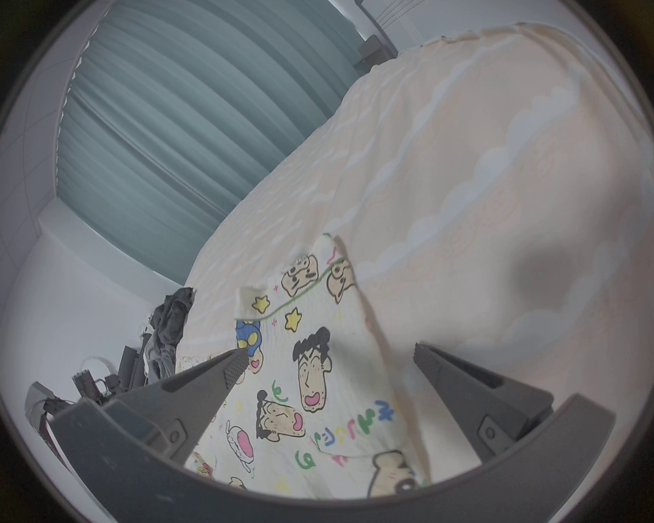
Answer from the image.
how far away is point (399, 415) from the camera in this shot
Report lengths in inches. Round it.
3 inches
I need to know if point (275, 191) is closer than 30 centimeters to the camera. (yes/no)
no
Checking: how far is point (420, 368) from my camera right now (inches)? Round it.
3 inches
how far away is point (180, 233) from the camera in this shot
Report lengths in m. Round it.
1.51 meters
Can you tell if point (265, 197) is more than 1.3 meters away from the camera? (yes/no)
no
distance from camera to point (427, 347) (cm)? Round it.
8 centimeters
